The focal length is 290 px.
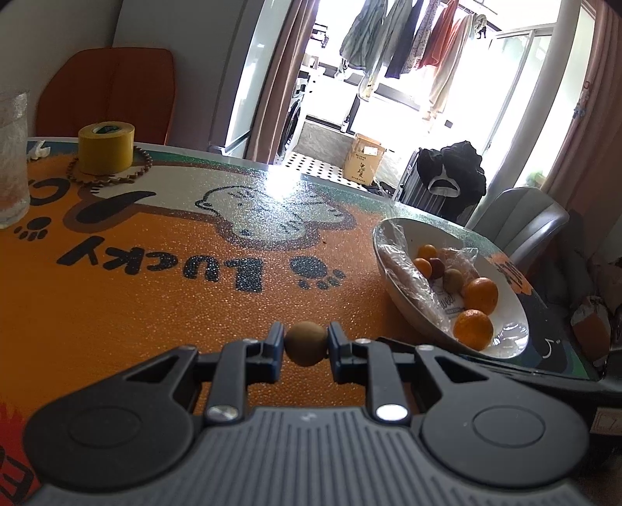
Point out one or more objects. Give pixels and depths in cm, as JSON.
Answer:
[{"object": "orange worktop", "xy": [128, 311], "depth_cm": 16.6}, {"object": "small brown round fruit", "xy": [305, 348], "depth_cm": 12.5}]

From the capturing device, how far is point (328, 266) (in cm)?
27.5

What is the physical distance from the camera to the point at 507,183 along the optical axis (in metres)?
1.340

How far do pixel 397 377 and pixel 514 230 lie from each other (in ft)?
4.849

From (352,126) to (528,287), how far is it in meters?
2.700

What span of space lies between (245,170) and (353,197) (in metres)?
0.168

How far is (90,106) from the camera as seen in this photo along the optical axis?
0.581 m

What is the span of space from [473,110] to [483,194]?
101.9 centimetres

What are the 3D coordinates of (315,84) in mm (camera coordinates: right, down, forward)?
(83, -1644, 2362)

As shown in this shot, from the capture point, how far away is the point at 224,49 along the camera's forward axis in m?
0.657

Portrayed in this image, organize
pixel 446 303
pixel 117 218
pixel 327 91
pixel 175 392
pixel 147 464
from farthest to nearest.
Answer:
pixel 327 91
pixel 446 303
pixel 117 218
pixel 175 392
pixel 147 464

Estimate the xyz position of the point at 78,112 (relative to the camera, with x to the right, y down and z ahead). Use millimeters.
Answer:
(-674, -434, 566)

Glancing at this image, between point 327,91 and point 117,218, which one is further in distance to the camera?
point 327,91

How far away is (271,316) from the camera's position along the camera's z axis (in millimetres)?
207

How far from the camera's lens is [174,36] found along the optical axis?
614 mm

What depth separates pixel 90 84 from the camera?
0.554 m

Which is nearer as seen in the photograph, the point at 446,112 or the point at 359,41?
the point at 359,41

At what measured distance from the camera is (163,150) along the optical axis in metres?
0.374
